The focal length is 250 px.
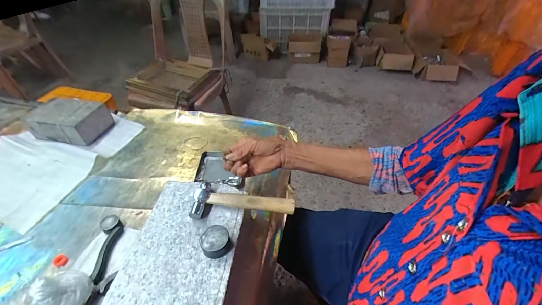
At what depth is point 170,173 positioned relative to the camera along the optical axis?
0.552 metres

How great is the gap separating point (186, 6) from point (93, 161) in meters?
2.006

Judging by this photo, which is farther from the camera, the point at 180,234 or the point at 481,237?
the point at 180,234

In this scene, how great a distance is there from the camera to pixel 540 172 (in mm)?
150

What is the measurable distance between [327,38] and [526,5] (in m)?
1.383

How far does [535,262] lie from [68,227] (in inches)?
24.46

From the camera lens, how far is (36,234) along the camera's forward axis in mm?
458

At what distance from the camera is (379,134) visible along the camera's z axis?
1480 mm

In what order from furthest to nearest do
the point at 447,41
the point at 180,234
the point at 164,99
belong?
the point at 447,41 > the point at 164,99 > the point at 180,234

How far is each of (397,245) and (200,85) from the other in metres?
1.081

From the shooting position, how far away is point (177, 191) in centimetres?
41.5

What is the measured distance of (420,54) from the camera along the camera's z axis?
197.8 cm

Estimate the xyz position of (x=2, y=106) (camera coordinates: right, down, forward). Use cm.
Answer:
(-87.0, -14.9, 82.1)

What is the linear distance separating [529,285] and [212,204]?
34.0 centimetres

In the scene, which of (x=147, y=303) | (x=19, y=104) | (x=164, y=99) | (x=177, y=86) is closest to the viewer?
(x=147, y=303)

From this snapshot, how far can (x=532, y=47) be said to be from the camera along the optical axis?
1815 mm

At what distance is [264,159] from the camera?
0.446 meters

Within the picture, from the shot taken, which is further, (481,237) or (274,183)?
(274,183)

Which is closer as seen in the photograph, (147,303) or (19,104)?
(147,303)

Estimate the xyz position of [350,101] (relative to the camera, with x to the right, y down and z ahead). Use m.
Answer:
(0.545, -0.348, 1.724)

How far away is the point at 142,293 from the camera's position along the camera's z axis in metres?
0.302

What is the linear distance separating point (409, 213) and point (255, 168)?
0.838 ft

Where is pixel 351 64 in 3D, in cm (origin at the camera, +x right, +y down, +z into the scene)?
(67.3, -73.6, 210.3)
